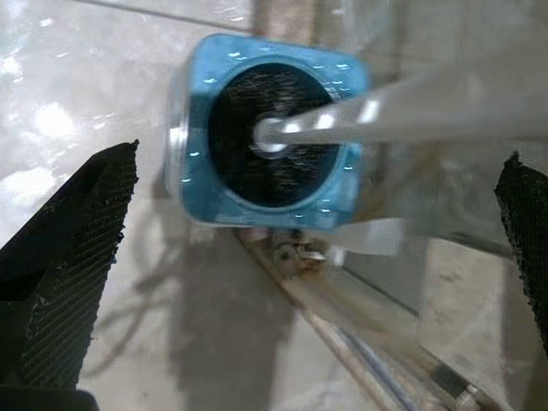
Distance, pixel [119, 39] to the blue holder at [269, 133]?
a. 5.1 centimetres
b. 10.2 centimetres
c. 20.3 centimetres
c
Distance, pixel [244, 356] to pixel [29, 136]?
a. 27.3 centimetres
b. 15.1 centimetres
a
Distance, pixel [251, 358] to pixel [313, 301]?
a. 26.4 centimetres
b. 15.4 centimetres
b
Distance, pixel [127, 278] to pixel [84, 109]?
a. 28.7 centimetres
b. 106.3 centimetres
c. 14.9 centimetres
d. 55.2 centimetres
c
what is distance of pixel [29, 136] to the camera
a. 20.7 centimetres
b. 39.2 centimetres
b
